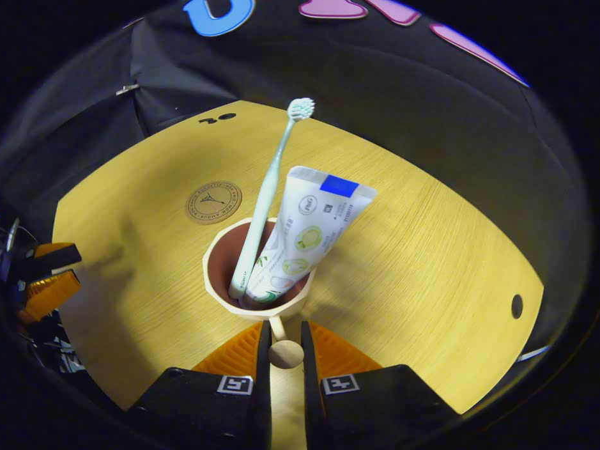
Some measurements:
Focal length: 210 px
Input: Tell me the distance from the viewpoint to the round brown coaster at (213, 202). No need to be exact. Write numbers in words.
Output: Twenty-nine centimetres.
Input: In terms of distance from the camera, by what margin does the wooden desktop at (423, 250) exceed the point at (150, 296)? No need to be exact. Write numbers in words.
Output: Five centimetres.
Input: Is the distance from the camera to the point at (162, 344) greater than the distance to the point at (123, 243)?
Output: Nope.
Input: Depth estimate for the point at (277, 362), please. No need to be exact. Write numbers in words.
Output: Nine centimetres.
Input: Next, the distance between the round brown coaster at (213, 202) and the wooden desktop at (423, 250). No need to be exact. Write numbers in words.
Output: Thirty-one centimetres.
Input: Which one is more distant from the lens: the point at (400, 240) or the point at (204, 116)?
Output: The point at (204, 116).
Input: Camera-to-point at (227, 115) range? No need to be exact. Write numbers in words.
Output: Fifty-two centimetres.
